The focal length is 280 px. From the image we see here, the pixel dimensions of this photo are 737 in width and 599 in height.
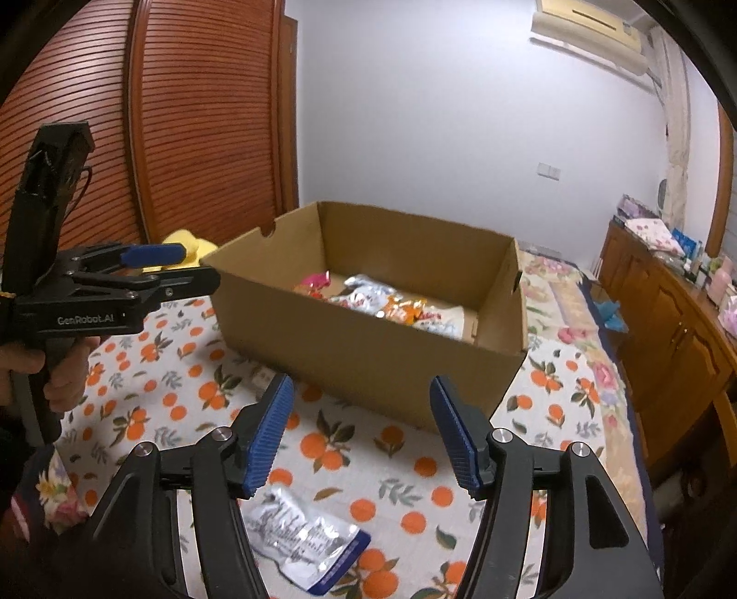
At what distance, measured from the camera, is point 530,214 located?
5.624 ft

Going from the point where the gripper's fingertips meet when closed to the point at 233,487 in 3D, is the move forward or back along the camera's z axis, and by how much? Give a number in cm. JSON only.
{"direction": "back", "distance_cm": 6.9}

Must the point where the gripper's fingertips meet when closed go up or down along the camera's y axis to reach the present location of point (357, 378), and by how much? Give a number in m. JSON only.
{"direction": "down", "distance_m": 0.026}

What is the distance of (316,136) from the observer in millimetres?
1981

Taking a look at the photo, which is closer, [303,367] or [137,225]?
[303,367]

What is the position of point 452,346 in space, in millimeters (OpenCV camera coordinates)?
(58, 26, 175)

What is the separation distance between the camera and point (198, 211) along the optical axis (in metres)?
0.860

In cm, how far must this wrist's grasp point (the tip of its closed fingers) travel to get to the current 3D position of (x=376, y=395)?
12.3

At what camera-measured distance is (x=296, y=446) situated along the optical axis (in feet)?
0.751

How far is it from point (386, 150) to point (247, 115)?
48.02 inches

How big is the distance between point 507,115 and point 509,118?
0.074 feet

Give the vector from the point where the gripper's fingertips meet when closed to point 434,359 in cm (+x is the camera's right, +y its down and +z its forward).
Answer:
(4.9, 0.0, 5.8)

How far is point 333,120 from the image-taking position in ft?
6.114

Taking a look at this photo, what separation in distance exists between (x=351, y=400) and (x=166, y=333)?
0.950 feet

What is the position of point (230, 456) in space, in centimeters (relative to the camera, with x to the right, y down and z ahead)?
(-3.9, 4.5, 6.9)

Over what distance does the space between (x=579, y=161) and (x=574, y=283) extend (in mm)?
1080

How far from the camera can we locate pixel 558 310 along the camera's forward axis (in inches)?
34.21

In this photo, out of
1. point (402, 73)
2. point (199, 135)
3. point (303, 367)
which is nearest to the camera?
point (303, 367)

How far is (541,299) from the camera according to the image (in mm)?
937

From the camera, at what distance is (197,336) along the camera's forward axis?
1.121ft

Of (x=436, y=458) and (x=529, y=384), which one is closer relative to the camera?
(x=436, y=458)

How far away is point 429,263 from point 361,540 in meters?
0.353

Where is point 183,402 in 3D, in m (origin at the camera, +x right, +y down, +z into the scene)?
(-0.195, 0.106, 0.254)

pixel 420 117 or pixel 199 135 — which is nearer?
pixel 199 135

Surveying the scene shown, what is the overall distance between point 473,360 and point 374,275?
294 millimetres

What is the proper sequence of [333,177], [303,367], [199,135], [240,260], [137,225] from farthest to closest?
1. [333,177]
2. [199,135]
3. [137,225]
4. [240,260]
5. [303,367]

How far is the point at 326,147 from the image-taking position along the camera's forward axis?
201.1 centimetres
